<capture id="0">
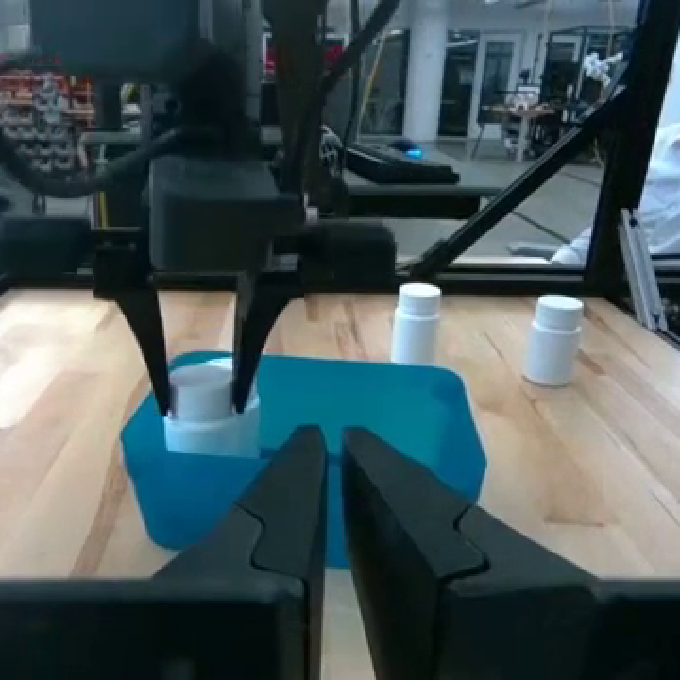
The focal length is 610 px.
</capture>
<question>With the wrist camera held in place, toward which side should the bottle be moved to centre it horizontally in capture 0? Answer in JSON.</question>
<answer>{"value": "left"}</answer>
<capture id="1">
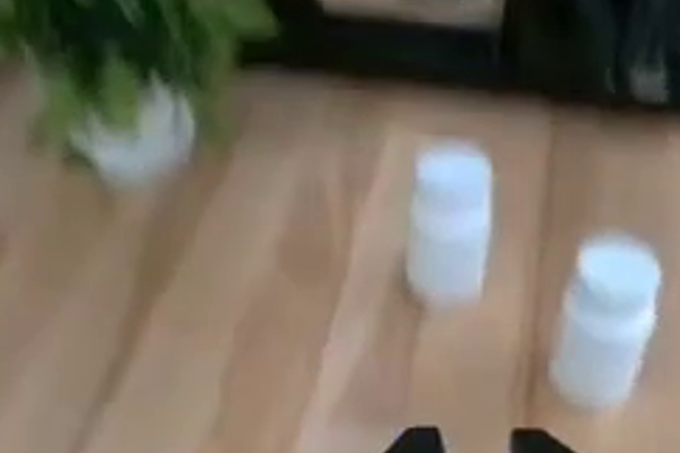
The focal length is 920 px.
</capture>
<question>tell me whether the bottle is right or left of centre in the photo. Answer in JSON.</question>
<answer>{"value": "right"}</answer>
